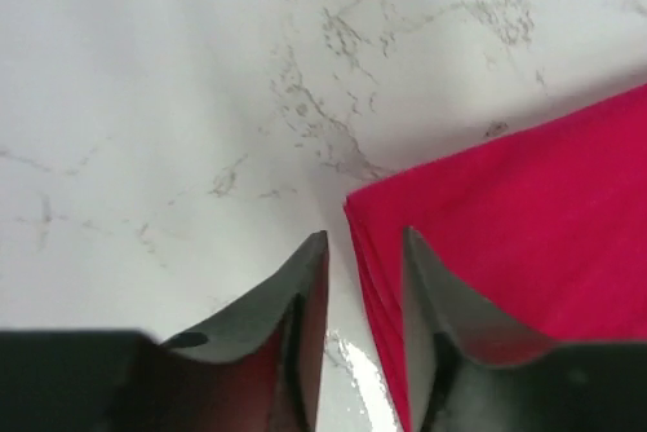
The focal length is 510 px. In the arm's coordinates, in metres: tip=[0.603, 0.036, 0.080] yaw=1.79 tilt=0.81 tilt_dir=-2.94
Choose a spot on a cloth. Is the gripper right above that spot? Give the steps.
Cloth: at (615, 220)
Going straight down, the gripper lands at: (362, 218)
Error right in the image: about 0.084 m
Error up in the image: about 0.004 m
Image right, in the arm's axes = (cos(yaw), sin(yaw)) = (cos(1.79), sin(1.79)) = (-0.217, 0.976)
Image up, in the arm's axes = (-sin(yaw), cos(yaw)) = (-0.976, -0.217)
Move = error right * image right + error up * image up = 0.084 * (-0.217, 0.976) + 0.004 * (-0.976, -0.217) = (-0.022, 0.081) m
New position = tip + move = (0.603, 0.036) + (-0.022, 0.081) = (0.581, 0.117) m
Distance to move = sqrt((-0.022)^2 + 0.081^2) = 0.084 m
Lined up (within 0.02 m)? 0.084 >= 0.02, so no
